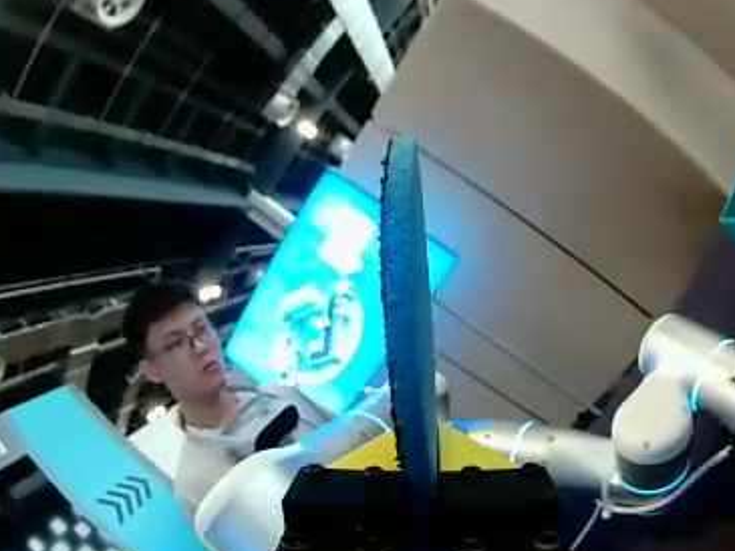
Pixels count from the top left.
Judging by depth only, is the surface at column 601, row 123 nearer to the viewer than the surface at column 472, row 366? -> yes
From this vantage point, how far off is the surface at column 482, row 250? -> 6.3 ft
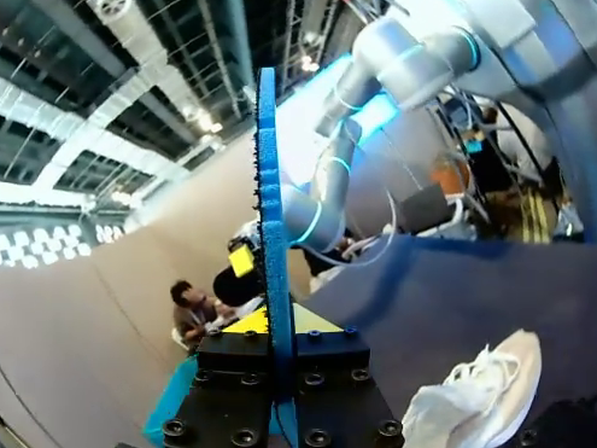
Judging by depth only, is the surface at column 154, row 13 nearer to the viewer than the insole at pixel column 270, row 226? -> no
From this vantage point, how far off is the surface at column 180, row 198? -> 8.1 ft
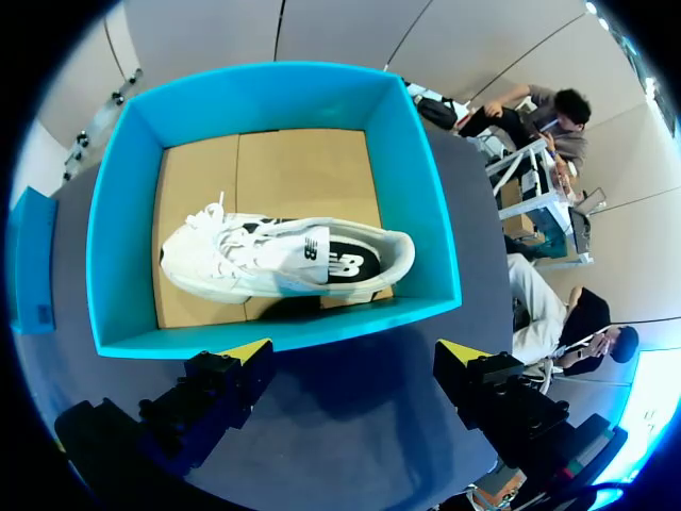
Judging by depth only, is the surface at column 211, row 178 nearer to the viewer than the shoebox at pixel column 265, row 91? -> no
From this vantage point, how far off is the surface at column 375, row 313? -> 0.7 ft
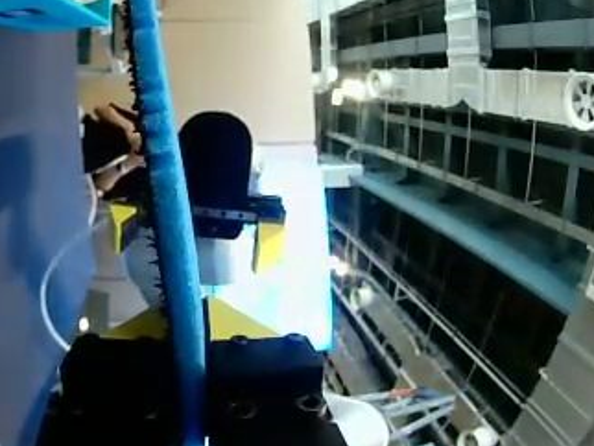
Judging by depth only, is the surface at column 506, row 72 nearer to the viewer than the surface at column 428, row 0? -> yes
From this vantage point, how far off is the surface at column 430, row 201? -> 19.9 ft
